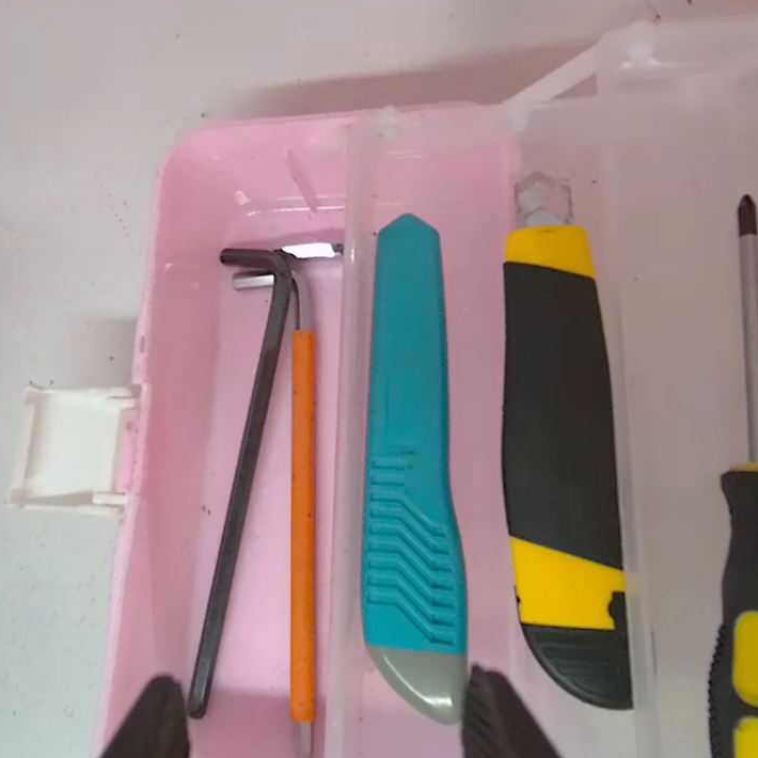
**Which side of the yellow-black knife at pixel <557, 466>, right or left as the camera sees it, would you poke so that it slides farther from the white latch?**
left

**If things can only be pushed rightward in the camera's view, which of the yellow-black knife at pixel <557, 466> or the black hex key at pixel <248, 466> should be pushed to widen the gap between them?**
the yellow-black knife

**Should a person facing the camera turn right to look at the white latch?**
yes

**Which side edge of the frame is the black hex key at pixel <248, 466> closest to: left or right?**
left

